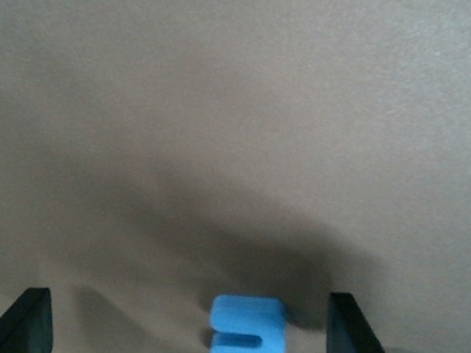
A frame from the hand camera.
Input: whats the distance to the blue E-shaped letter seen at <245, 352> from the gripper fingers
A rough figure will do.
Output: Around 3cm to the blue E-shaped letter seen at <245, 352>.
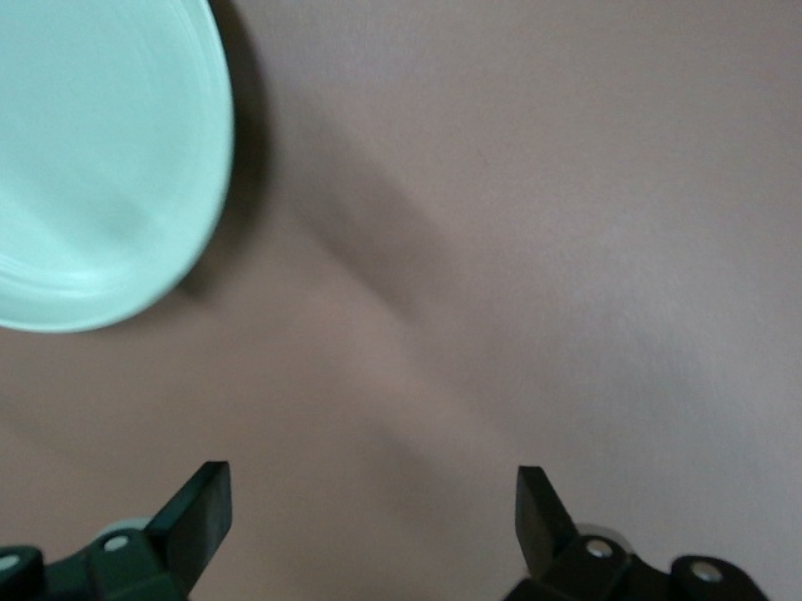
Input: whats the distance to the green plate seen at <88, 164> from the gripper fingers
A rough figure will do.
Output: Around 19cm to the green plate seen at <88, 164>.
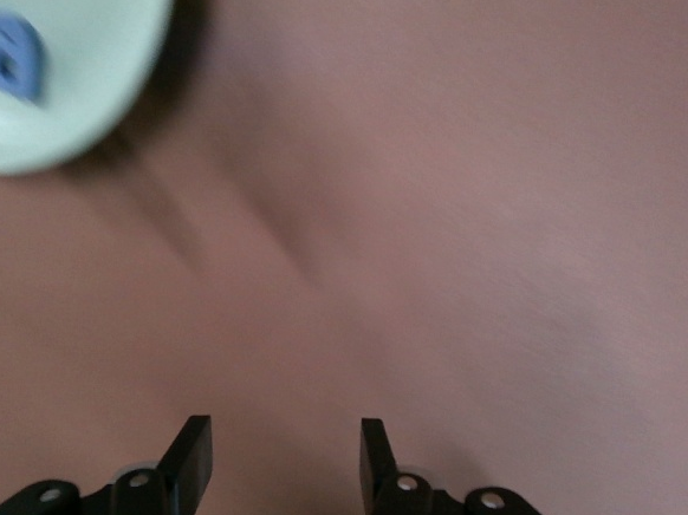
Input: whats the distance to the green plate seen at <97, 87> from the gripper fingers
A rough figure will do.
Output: Around 17cm to the green plate seen at <97, 87>.
